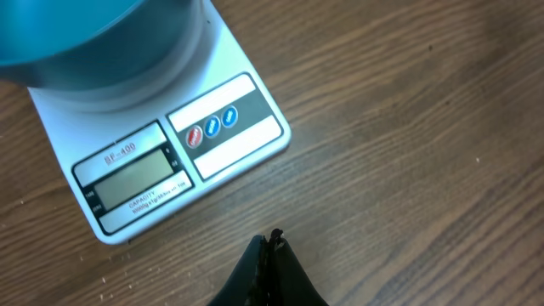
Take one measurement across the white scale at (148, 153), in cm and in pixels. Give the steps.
Real span ≈ 15.1 cm
Edge pixels: (64, 172), (254, 70)
Apparent span = √((254 − 64)² + (172 − 70)²) = 216 px
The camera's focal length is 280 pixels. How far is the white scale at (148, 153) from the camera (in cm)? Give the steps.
Distance = focal length × real span / apparent span = 280 × 15.1 / 216 = 19.6 cm
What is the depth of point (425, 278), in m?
0.188
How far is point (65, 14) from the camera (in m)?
0.196
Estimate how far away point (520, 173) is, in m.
0.204
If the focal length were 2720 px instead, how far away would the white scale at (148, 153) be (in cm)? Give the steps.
Distance = focal length × real span / apparent span = 2720 × 15.1 / 216 = 190.1 cm
